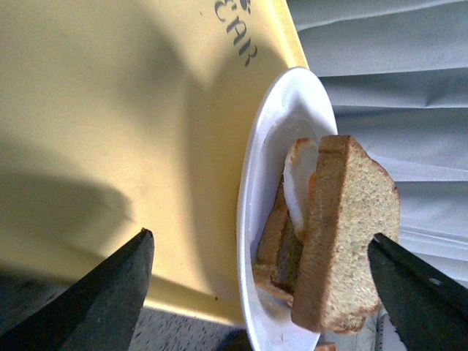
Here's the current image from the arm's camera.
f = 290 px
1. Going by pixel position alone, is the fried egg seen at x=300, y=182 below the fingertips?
no
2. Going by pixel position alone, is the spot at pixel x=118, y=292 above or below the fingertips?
below
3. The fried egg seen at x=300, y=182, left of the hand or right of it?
right
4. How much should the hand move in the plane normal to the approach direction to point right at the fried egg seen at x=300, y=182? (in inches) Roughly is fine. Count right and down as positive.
[1, 1]
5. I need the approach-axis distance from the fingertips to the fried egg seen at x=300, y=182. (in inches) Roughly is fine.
3
